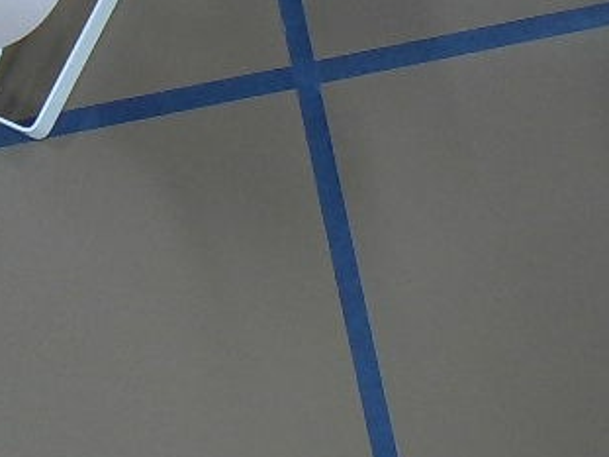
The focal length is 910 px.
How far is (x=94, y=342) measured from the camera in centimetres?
38.0

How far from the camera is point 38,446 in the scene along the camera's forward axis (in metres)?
0.377

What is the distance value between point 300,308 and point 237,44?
11.4 centimetres

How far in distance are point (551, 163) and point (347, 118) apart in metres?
0.088

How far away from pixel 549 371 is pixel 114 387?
0.178 m

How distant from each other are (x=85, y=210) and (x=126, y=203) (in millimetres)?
17

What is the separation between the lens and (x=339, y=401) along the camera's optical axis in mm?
371

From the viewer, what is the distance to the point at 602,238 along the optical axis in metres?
0.372

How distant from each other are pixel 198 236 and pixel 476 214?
0.379 ft

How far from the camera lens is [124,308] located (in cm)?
38.1

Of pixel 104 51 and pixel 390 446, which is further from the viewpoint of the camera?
pixel 104 51

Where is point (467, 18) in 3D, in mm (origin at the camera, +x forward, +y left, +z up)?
(386, -69, 89)

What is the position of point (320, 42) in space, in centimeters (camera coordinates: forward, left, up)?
(38.8, -0.7, 7.8)

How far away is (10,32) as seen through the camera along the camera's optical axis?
1.005 feet

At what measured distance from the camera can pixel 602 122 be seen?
0.377m

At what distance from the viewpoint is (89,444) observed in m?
0.376

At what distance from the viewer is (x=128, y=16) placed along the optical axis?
0.394m

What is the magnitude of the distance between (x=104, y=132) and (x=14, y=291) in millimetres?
75

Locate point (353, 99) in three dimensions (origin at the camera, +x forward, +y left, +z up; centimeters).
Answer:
(38.5, -2.1, 5.4)
